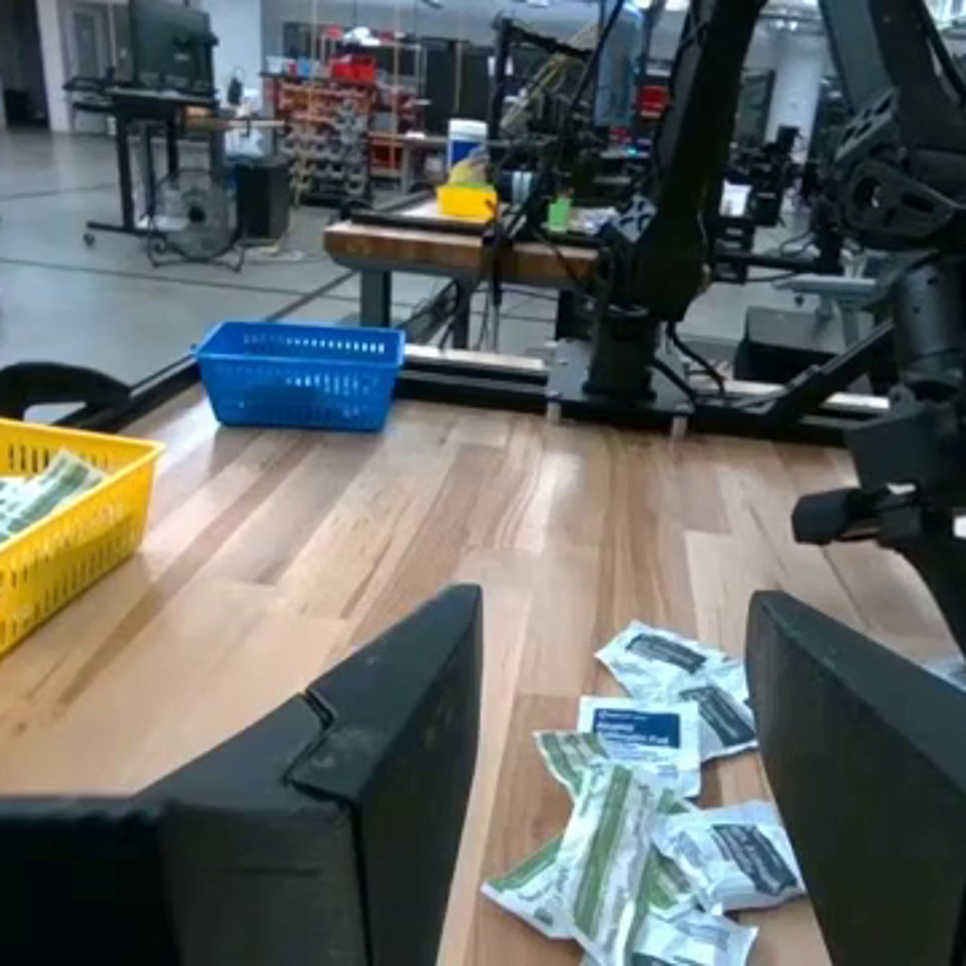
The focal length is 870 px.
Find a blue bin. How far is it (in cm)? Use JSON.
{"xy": [304, 377], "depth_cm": 65.9}
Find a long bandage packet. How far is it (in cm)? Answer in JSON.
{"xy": [725, 843], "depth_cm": 31.6}
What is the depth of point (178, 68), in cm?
401.7
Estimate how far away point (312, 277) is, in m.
4.164
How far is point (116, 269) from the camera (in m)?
4.076
